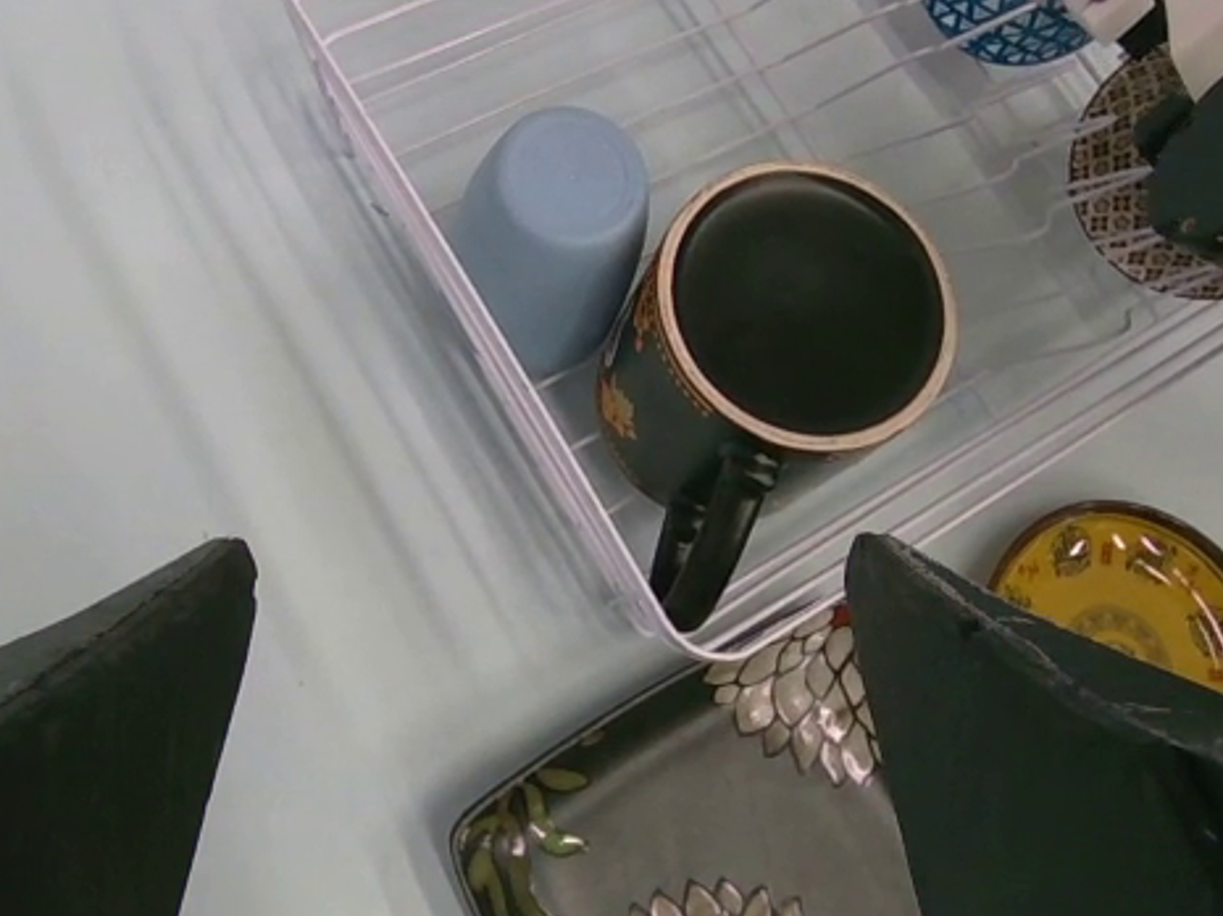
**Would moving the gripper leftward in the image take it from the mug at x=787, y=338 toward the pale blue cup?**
yes

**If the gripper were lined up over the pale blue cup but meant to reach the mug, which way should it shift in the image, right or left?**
right

